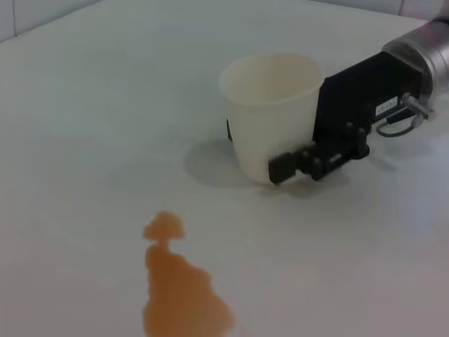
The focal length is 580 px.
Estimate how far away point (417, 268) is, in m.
0.36
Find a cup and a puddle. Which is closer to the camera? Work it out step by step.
Cup: at (271, 113), depth ≈ 39.8 cm
Puddle: at (180, 294), depth ≈ 32.9 cm
Depths: 32.9 < 39.8
Closer to the camera: puddle
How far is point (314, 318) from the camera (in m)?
0.32
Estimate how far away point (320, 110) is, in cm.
41.8
